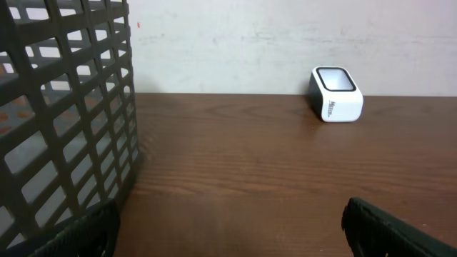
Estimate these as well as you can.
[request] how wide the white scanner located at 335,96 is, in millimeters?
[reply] I'd say 124 millimeters.
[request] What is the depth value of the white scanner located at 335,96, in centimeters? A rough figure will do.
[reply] 46 centimeters, roughly.
